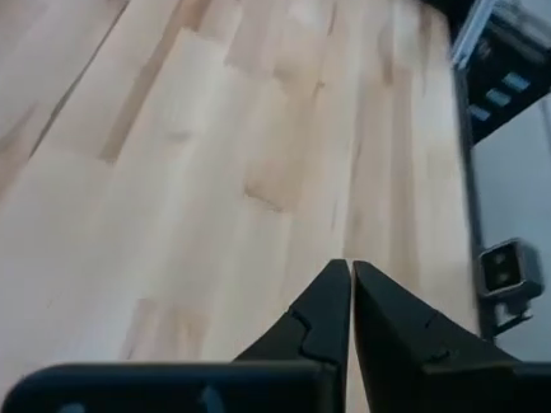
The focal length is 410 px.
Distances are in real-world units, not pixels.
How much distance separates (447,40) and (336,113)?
28.3 centimetres

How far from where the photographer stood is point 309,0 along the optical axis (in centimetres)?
45.7

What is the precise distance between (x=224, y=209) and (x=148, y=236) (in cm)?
5.6

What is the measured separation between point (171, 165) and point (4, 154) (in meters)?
0.095

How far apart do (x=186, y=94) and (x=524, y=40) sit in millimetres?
576

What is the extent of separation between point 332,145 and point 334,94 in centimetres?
6.5

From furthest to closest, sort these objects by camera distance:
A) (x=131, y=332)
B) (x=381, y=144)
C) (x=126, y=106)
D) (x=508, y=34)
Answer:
(x=508, y=34)
(x=381, y=144)
(x=126, y=106)
(x=131, y=332)

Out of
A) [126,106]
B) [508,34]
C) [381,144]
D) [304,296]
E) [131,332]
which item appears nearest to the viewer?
[304,296]

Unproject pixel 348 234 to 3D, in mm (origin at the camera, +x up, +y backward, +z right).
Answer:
(-23, -331, 59)

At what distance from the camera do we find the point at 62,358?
0.723 feet

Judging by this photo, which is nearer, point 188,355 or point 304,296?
point 304,296

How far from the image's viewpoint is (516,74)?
0.635 m

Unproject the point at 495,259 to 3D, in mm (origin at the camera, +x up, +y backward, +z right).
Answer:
(-47, -346, 194)

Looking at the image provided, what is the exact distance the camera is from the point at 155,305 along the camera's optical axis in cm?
25.0

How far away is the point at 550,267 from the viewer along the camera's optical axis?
1.743 meters

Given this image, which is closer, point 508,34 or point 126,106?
point 126,106

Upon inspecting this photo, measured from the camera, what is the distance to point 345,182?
356 millimetres

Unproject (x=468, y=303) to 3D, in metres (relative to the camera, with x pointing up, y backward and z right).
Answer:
(-0.086, -0.351, 0.172)

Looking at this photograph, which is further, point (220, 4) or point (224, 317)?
point (220, 4)

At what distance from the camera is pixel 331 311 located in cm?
7.4

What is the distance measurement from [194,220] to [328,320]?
0.222 m

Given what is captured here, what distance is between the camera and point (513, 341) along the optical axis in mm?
349

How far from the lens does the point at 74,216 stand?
9.99 inches
